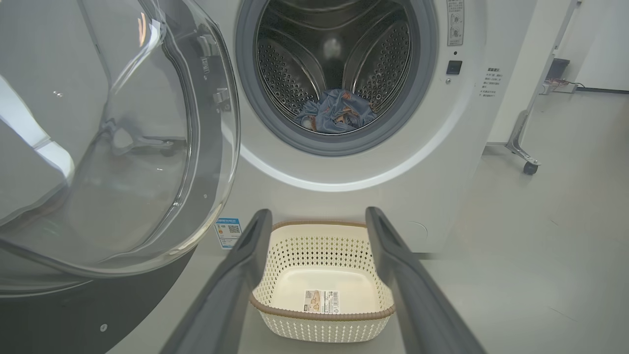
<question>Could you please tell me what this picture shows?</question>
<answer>It shows a white front-loading washing machine with some bluish fabric in its drum and a cream basket on the floor in front of it, seen between two dark gripper fingers.</answer>
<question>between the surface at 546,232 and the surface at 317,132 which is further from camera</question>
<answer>My answer is the surface at 546,232.</answer>
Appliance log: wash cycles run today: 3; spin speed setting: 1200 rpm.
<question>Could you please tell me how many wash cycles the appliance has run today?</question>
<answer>It has run 3 wash cycles today.</answer>
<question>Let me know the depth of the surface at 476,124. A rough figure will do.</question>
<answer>The depth is 39 cm.</answer>
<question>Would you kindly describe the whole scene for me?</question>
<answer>A white front-loading washing machine stands with its round door swung out to the left and a bundle of blue-grey fabric in its metal drum. A cream perforated basket with a brown rim sits on the floor in front of it, between two dark gripper fingers. To the right is a pale grey floor with the foot of a wheeled stand.</answer>
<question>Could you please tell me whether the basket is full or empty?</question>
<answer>The basket is empty of laundry, with just a printed label visible at the bottom.</answer>
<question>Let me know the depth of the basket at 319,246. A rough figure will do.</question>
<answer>Looks like 55 cm.</answer>
